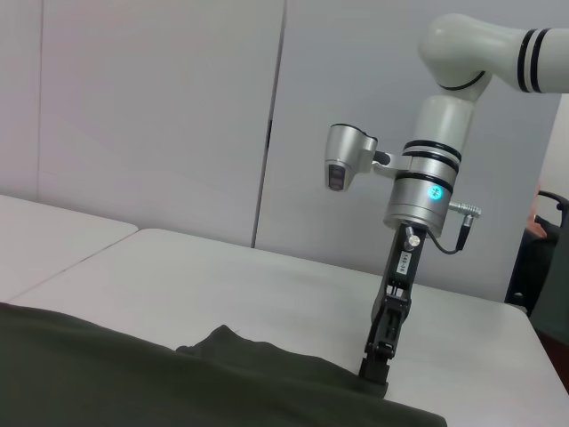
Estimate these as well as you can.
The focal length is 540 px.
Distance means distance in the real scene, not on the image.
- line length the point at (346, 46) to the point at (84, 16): 395 mm
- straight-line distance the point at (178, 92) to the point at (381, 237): 377 mm
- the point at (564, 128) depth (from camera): 2189 mm
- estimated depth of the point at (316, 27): 758 mm
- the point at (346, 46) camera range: 757 mm
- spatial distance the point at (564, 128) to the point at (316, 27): 1800 mm
